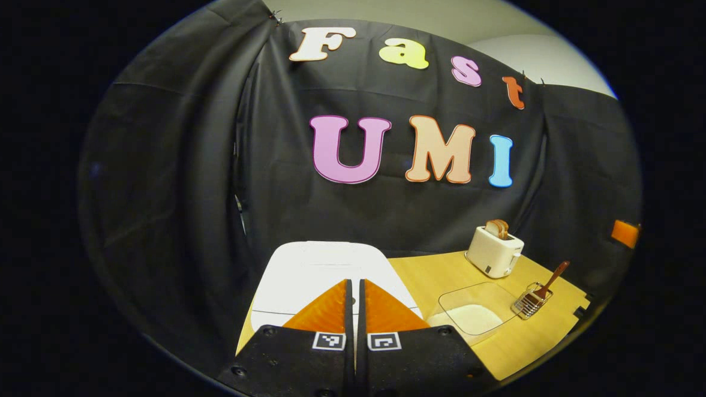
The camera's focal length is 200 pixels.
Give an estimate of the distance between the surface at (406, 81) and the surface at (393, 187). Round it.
Roughly 0.52 m in a straight line.
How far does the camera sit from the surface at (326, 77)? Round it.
It's roughly 0.63 m from the lens.
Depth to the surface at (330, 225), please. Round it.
The surface at (330, 225) sits about 0.77 m away.
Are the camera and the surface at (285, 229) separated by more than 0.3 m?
yes
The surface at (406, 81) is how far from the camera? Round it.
Estimated at 0.64 m.
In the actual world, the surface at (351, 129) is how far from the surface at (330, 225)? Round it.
Best guess: 0.45 m.
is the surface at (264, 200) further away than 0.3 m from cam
yes
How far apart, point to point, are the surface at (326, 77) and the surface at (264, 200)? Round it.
0.61 m or so.
